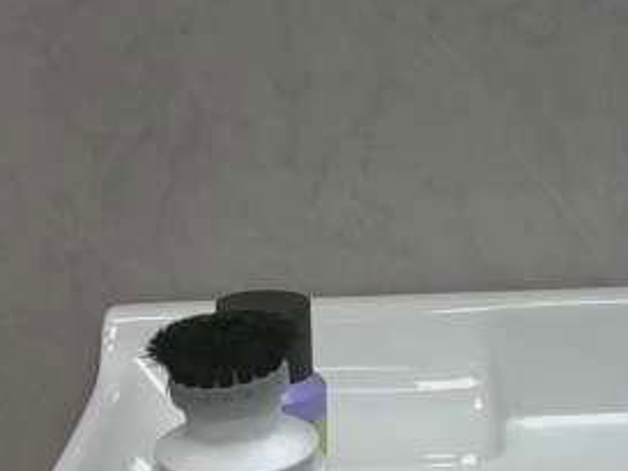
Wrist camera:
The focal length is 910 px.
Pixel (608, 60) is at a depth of 51 cm.
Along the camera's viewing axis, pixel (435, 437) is 48 cm out.
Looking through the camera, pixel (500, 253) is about 53 cm away.
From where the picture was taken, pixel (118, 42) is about 50 cm away.
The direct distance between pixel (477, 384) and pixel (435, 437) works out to 4 cm.
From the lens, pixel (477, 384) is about 50 cm away.
